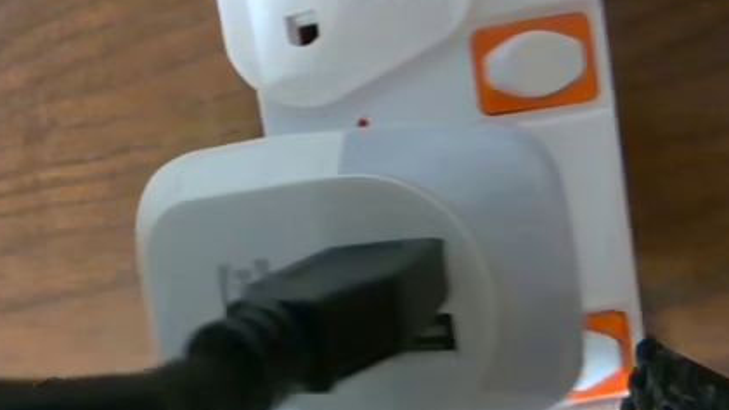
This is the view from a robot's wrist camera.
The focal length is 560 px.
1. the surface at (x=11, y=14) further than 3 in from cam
yes
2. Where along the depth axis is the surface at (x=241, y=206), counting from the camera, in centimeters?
about 7.7 cm
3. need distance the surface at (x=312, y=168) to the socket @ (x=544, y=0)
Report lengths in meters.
about 0.052 m
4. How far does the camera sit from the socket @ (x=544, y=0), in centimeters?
about 9.6 cm
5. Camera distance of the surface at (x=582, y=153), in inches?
about 3.9 in
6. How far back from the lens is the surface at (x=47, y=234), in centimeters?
about 15.8 cm
